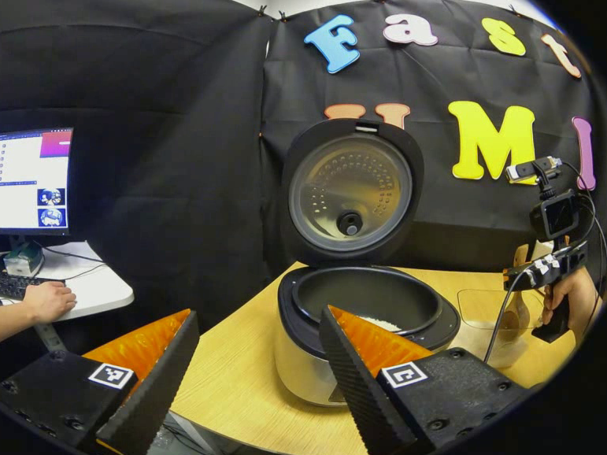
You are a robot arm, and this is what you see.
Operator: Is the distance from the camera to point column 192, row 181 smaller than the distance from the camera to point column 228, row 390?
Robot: no
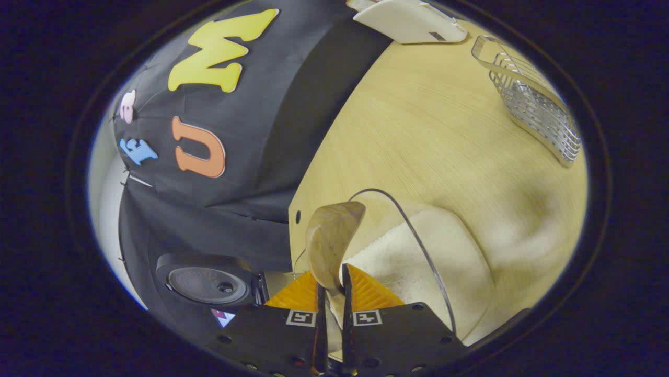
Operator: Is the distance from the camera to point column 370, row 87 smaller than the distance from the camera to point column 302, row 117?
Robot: yes
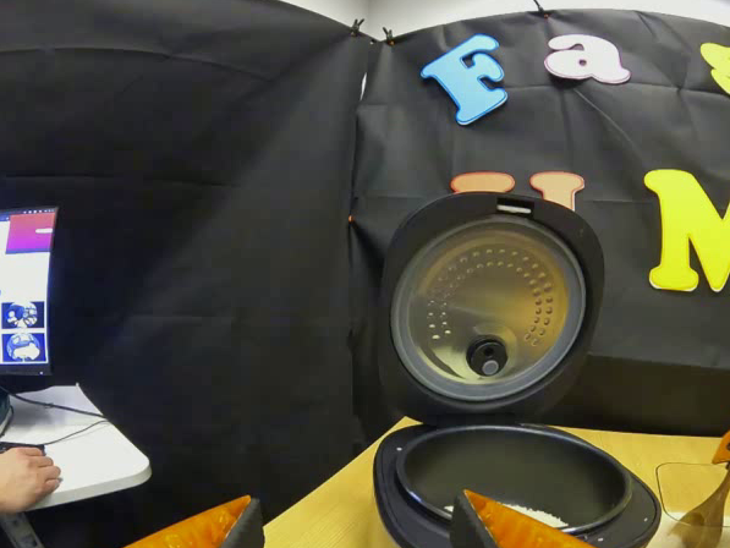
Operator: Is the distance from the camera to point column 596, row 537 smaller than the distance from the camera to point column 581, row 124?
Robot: yes
